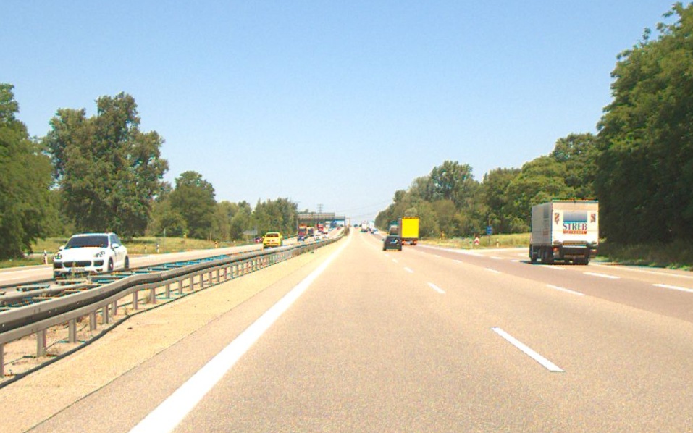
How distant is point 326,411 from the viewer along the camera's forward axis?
10.1 metres

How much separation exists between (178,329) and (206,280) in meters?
15.3

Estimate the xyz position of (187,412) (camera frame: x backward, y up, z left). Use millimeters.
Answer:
(-10078, -1604, 1366)

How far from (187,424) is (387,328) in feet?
32.3

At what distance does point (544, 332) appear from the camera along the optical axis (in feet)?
61.0

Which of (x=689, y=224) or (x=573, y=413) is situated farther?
(x=689, y=224)

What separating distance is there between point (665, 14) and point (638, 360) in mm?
59362

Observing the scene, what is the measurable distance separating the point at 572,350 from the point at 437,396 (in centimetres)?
503

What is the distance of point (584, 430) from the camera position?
9.17 meters

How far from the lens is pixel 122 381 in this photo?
12.2 m

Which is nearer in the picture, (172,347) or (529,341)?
(172,347)

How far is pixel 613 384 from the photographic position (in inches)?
475

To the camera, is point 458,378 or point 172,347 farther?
point 172,347

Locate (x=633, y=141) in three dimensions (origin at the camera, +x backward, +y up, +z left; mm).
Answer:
(-78618, 4812, -19423)

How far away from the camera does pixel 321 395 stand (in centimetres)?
1122

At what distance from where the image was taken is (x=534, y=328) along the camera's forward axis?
1944cm

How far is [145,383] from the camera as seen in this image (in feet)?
39.4

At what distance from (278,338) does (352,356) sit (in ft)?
8.81

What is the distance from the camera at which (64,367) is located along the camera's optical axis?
13374 mm

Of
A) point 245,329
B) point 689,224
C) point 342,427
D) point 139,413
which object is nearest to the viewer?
point 342,427

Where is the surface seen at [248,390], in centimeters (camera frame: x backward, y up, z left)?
(-1157, -164, 96)

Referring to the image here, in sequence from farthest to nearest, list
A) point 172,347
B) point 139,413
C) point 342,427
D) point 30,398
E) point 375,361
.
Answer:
point 172,347
point 375,361
point 30,398
point 139,413
point 342,427

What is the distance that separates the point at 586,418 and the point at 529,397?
1352 mm
